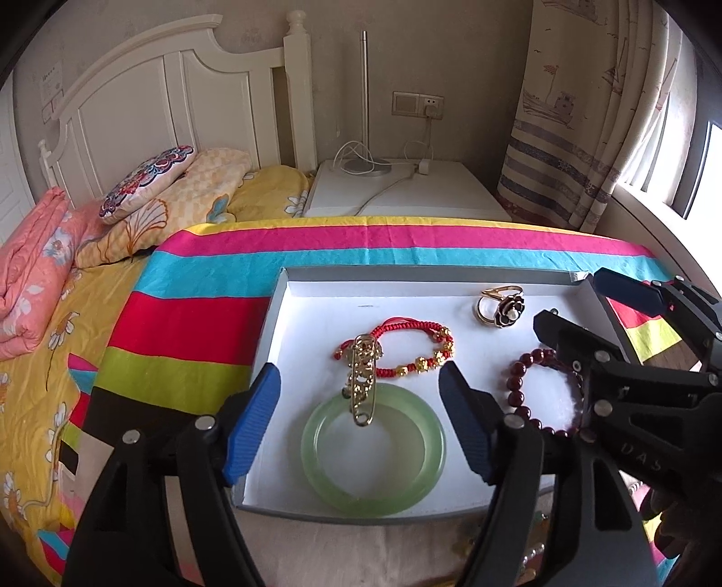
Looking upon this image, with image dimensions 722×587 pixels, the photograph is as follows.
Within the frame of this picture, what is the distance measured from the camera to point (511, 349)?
0.615ft

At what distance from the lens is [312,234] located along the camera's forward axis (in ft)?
0.966

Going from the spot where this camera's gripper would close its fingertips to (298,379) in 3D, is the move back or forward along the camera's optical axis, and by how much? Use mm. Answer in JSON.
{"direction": "forward", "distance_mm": 46}

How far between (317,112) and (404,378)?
905mm

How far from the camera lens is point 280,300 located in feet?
0.645

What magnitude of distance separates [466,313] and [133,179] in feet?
2.918

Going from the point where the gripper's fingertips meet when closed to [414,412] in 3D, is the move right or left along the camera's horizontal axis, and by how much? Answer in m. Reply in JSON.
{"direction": "right", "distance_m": 0.030}

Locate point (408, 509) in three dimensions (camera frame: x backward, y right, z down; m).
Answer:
(-0.116, 0.026, 0.113)

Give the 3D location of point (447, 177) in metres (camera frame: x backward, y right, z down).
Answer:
(-0.770, 0.268, -0.368)

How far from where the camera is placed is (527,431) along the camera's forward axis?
6.4cm

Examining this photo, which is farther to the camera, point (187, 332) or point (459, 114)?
point (459, 114)

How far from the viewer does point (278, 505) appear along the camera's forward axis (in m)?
0.117

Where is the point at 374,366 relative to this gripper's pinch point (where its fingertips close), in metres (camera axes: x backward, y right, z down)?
(-0.027, 0.009, 0.005)

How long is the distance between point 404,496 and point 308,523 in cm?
5.6

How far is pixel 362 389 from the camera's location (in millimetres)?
145

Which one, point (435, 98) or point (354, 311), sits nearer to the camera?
point (354, 311)

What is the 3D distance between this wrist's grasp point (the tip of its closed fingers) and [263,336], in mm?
70

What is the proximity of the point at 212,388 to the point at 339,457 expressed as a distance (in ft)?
0.332

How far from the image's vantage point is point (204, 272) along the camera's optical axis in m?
0.256

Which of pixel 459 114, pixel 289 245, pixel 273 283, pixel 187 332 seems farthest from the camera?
pixel 459 114

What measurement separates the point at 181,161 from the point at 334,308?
76.3 centimetres

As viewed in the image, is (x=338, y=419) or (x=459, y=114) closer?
(x=338, y=419)

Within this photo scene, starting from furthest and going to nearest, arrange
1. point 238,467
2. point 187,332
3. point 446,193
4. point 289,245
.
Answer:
1. point 446,193
2. point 289,245
3. point 187,332
4. point 238,467

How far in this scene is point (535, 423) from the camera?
0.449ft

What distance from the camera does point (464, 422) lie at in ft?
0.267

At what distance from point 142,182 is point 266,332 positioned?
719 mm

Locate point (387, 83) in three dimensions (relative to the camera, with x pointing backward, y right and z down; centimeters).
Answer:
(-69.9, 8.8, -68.9)
